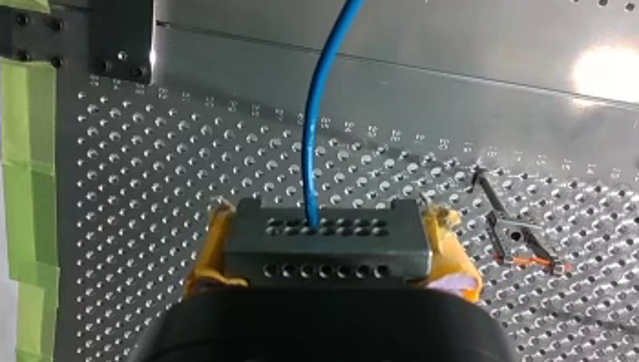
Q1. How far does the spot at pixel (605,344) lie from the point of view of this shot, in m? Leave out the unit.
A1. 0.510

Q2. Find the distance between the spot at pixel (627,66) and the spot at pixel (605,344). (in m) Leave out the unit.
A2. 0.256

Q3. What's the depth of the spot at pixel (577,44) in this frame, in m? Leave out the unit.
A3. 0.438

